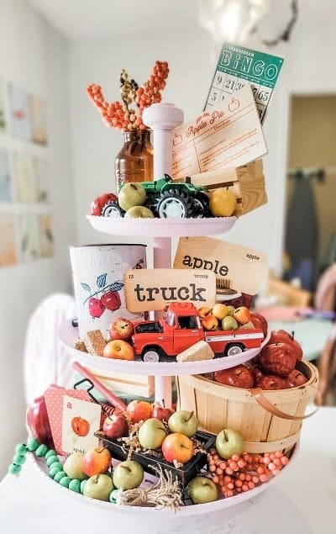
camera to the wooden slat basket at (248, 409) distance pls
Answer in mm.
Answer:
787 mm from the camera.
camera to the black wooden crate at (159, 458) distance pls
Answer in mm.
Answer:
763 mm from the camera.
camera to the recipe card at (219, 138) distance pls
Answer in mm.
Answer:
821 mm from the camera.
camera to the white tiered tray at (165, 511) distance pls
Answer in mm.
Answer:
722 mm from the camera.
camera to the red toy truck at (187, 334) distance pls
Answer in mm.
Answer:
754 mm from the camera.
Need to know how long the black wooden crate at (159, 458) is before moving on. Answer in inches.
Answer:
Roughly 5.9 in at its longest.
